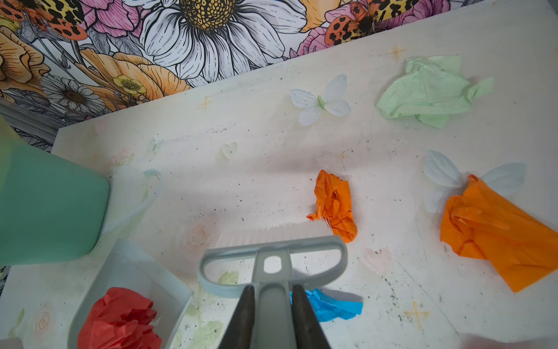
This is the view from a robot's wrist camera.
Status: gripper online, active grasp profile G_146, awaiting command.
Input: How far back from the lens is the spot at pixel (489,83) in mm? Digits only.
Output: 252
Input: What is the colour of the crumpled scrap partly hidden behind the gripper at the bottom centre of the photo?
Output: The scrap partly hidden behind the gripper is blue.
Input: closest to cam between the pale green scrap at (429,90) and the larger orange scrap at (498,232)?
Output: larger orange scrap
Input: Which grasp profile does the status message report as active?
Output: The active grasp profile is G_146.
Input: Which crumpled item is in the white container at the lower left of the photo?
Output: A crumpled red scrap is in the white container.
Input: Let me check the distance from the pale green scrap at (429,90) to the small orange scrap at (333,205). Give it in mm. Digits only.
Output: 207
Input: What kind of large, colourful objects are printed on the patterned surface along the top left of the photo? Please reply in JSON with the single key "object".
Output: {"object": "flowers"}
